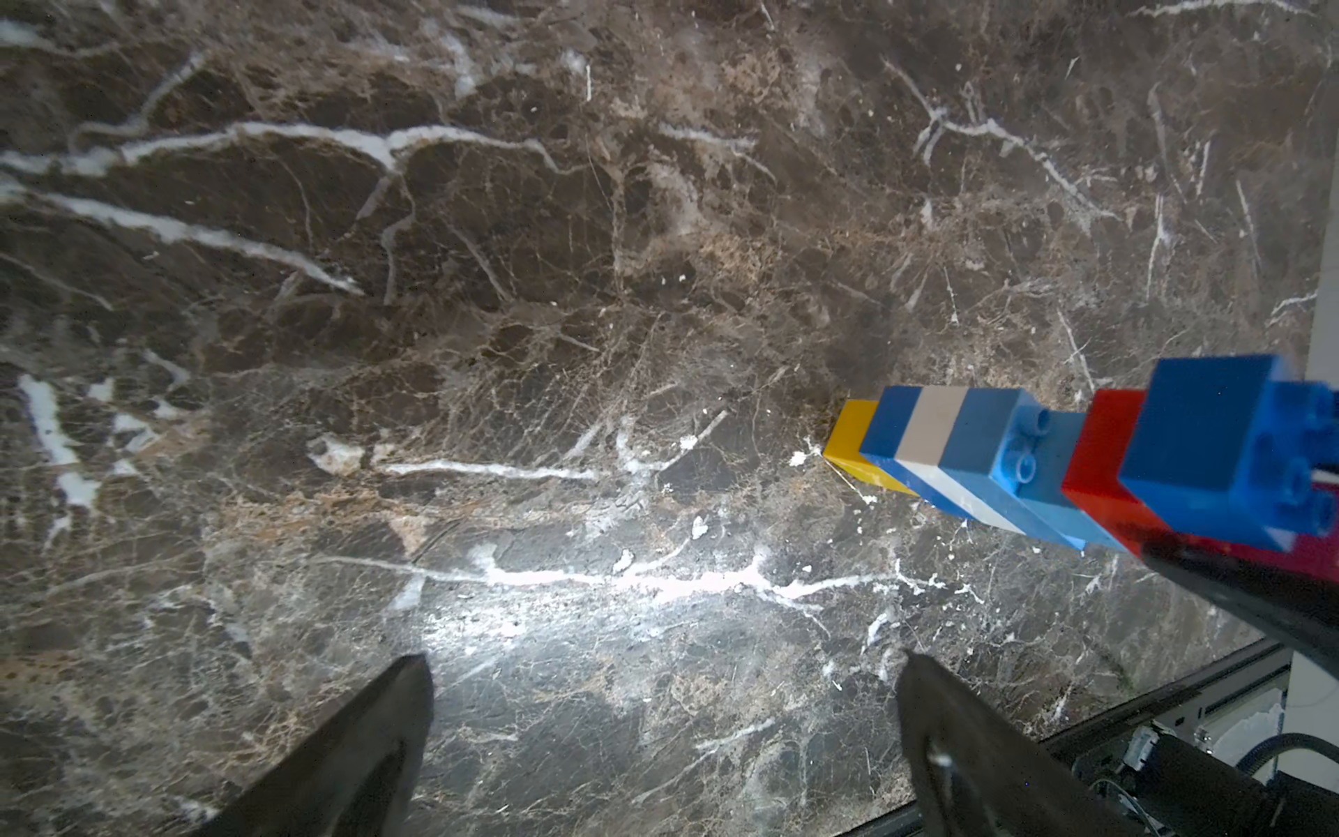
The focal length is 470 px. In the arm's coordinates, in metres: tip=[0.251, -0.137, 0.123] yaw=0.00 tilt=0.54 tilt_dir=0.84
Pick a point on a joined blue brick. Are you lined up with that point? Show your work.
Joined blue brick: pixel (895, 408)
Going straight down, the gripper lands at: (564, 525)
Offset right in the picture ≈ 0.133 m
Offset up in the picture ≈ 0.047 m
Picture right, in the arm's axes = (cos(yaw), sin(yaw)) = (cos(0.00), sin(0.00)) = (1.000, 0.000)
Picture up, in the arm's axes = (-sin(yaw), cos(yaw)) = (0.000, 1.000)
Move = offset right × picture right + offset up × picture up = 0.133 × (1.000, 0.000) + 0.047 × (0.000, 1.000) = (0.133, 0.047) m
Target = tip + move = (0.251, -0.137) + (0.133, 0.047) = (0.384, -0.090) m
Distance to move = √(0.133² + 0.047²) = 0.141 m
Lined up (within 0.02 m)? 0.141 ≥ 0.02, so no
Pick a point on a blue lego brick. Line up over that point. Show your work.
Blue lego brick: pixel (1206, 472)
Going straight down, the gripper lands at: (564, 525)
Offset right in the picture ≈ 0.110 m
Offset up in the picture ≈ 0.039 m
Picture right, in the arm's axes = (cos(yaw), sin(yaw)) = (cos(0.00), sin(0.00)) = (1.000, 0.000)
Picture up, in the arm's axes = (-sin(yaw), cos(yaw)) = (0.000, 1.000)
Move = offset right × picture right + offset up × picture up = 0.110 × (1.000, 0.000) + 0.039 × (0.000, 1.000) = (0.110, 0.039) m
Target = tip + move = (0.251, -0.137) + (0.110, 0.039) = (0.361, -0.098) m
Distance to move = √(0.110² + 0.039²) = 0.117 m
Lined up before moving (within 0.02 m)? 0.117 ≥ 0.02, so no
